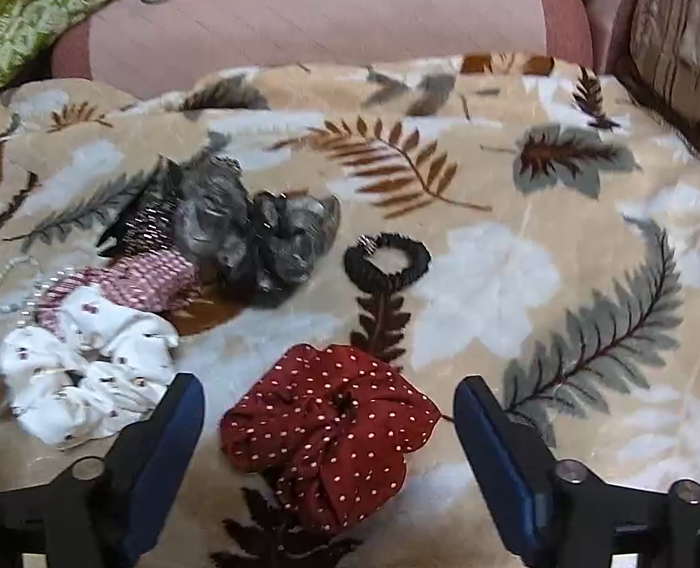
Question: What's the range from the camera to the leaf blanket at x=552, y=212? I need it in cm.
Answer: Roughly 30.3 cm

Question: Please compare the surface at x=650, y=456 and the surface at x=275, y=158 and say which is nearer to the camera.
Answer: The surface at x=650, y=456

Question: Is it the case that the surface at x=358, y=475 lies farther from the camera than the surface at x=387, y=248? Return a boolean.
Answer: False

Question: what is distance of the surface at x=211, y=216 to the camera
I need it in cm.
Answer: Roughly 24.5 cm

Question: hey which is further back, the surface at x=193, y=349 or the surface at x=574, y=455
Answer: The surface at x=193, y=349

Question: How far apart, point to point, are the surface at x=650, y=456 and the leaf blanket at x=552, y=212? I need it in cm.
Answer: Roughly 19.3 cm

Question: Kindly provide the distance between the surface at x=211, y=216 and the surface at x=193, y=349. I need it in cm.
Answer: Roughly 7.7 cm

